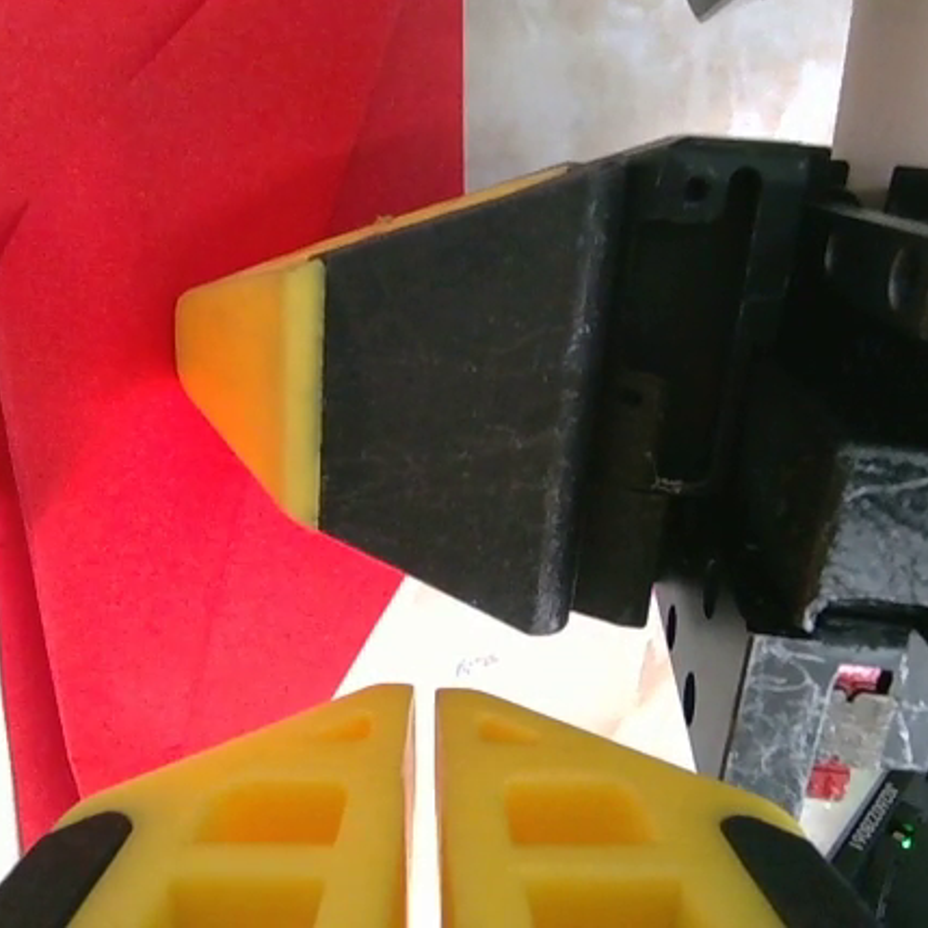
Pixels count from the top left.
Hey, is the red paper located at <206, 78> within 20 cm of your fingertips right now? (Y/N)
=> Y
